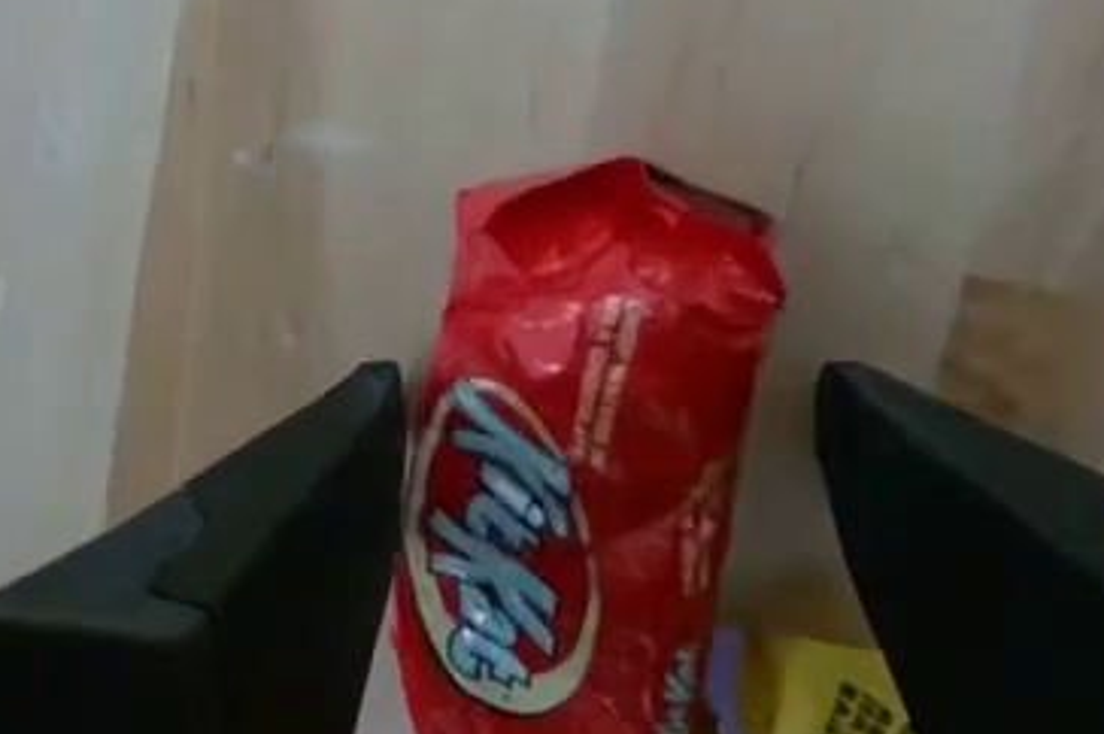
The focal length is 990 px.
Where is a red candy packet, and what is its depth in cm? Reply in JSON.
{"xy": [617, 280], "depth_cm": 9.2}
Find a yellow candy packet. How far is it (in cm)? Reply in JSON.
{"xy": [805, 699], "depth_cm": 10.8}
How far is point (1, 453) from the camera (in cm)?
11.9
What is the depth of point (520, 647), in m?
0.100
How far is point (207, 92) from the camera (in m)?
0.111
